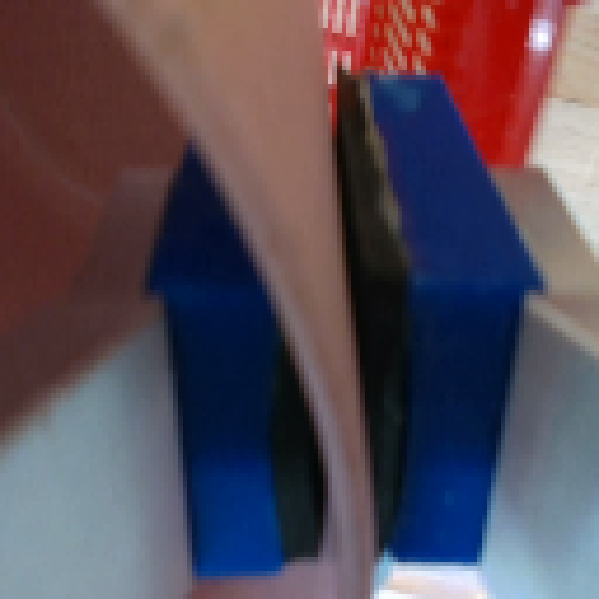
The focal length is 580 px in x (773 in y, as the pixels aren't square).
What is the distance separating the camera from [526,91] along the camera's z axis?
30.9 cm

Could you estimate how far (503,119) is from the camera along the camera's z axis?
31.6 centimetres

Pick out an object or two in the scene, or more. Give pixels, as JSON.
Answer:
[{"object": "basket", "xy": [446, 58]}]

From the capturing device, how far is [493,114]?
1.035 feet
